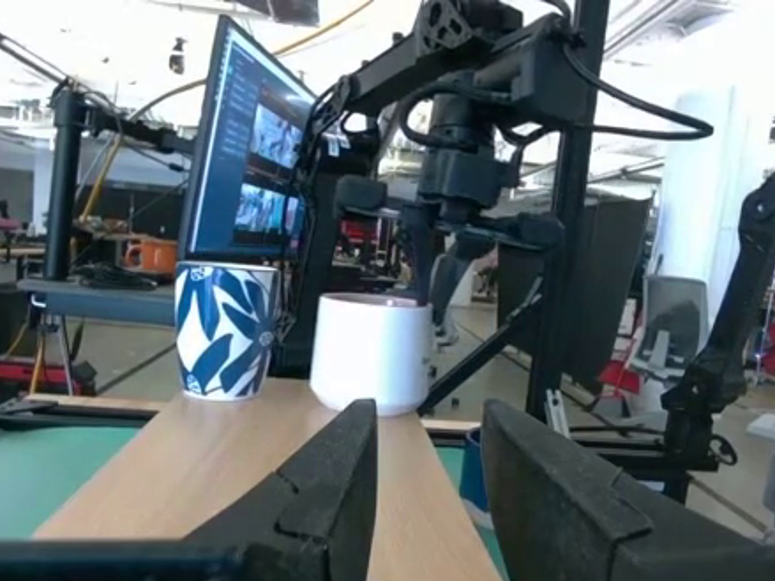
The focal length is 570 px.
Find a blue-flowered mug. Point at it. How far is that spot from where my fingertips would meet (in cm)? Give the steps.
Where the fingertips would meet: pixel (432, 423), depth: about 11.0 cm
Blue-flowered mug: pixel (223, 290), depth: about 43.4 cm
Forward = object depth - fingertip depth = 43.4 - 11.0 = 32.4 cm
Right of the fingertips: about -12.8 cm
Down from the fingertips: about -4.4 cm
Total distance = sqrt(forward^2 + right^2 + down^2) = sqrt(32.4^2 + (-12.8)^2 + (-4.4)^2) = 35.1 cm
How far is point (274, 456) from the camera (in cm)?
34.2
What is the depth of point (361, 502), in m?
0.078
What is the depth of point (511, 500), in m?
0.087
